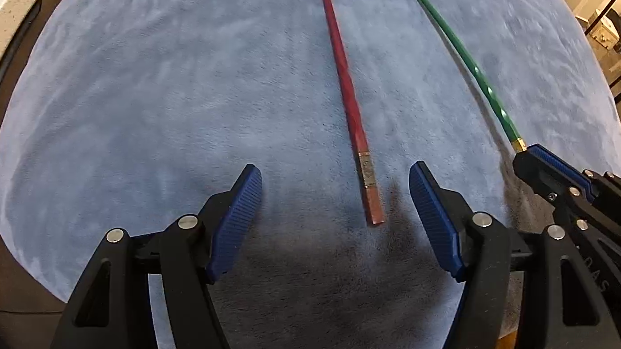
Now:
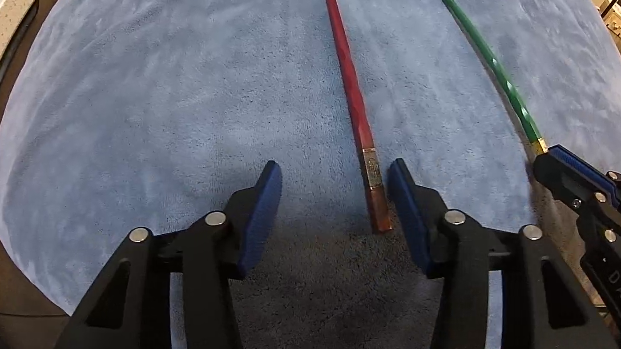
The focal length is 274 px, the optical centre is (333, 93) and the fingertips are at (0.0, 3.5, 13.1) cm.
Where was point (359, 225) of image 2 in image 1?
[355, 219]
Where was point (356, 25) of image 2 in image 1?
[354, 42]
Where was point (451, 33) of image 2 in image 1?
[438, 51]
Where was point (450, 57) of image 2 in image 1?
[437, 73]
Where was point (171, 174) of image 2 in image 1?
[186, 173]
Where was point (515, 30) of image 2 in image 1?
[499, 48]
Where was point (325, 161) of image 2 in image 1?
[326, 163]
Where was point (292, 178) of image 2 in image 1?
[297, 178]
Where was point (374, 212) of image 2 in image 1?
[369, 207]
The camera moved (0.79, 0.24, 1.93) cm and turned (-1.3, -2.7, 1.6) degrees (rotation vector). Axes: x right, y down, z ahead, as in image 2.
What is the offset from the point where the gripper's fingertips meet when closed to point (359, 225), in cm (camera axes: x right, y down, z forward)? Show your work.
In image 1: (355, 219)
Lens distortion: small
Corrected for the turn = (355, 219) rotated by (1.3, 2.7, -1.6) degrees = (371, 211)
Parallax in y = 211 - 225 = -14 px
Pixels from centre = 211 - 93 = 118 px
Depth = (focal length · move down - pixels from centre · move ahead) / parallax = (274 · 0.24 - 118 · 1.93) / (-14) = (65.76 - 227.74) / (-14) = -161.98 / (-14) = 11.6 cm
Right of the camera ≈ 1.2 cm
Down from the camera ≈ 6.1 cm
Offset = (right, down, depth) - fingertips = (1.2, 6.1, 11.6) - (0.0, 3.5, 13.1) = (1.2, 2.6, -1.5) cm
If I closed now, would that point be between the fingertips? no
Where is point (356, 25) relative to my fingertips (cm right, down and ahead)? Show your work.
In image 1: (354, 42)
Lens distortion: too large to triangulate
Estimated depth ≈ 17.0 cm
Right of the camera = (x - centre x) · depth / focal length = (356 - 333) · 17.0 / 274 = 1.4 cm
Down from the camera = (y - centre y) · depth / focal length = (25 - 93) · 17.0 / 274 = -4.2 cm
Offset = (right, down, depth) - fingertips = (1.4, -4.2, 17.0) - (0.0, 3.5, 13.1) = (1.4, -7.7, 3.9) cm
If I closed now, would that point be between the fingertips? no
